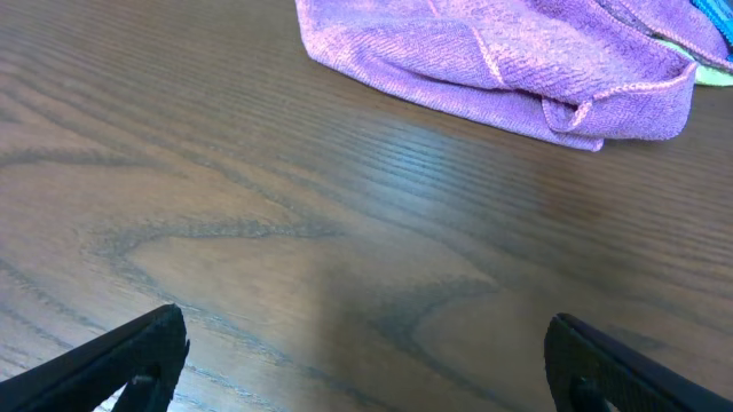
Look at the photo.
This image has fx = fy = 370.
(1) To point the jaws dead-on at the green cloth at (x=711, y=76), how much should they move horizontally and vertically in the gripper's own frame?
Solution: To center the green cloth at (x=711, y=76) on the tool axis, the gripper moves 22.3 centimetres to the right and 4.8 centimetres up.
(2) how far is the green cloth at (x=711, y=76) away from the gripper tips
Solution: The separation between the fingertips and the green cloth at (x=711, y=76) measures 29.1 centimetres.
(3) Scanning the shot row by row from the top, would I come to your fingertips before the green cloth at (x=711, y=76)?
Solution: No.
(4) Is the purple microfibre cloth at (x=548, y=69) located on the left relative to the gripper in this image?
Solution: no
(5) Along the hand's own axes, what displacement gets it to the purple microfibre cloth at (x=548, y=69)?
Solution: The fingertips will meet the purple microfibre cloth at (x=548, y=69) after a gripper-frame move of 9.4 centimetres to the right, 5.5 centimetres up and 13.1 centimetres forward.
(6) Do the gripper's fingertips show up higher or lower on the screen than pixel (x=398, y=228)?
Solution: The gripper's fingertips are lower in the photo.
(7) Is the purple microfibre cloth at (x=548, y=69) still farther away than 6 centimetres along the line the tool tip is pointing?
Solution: yes
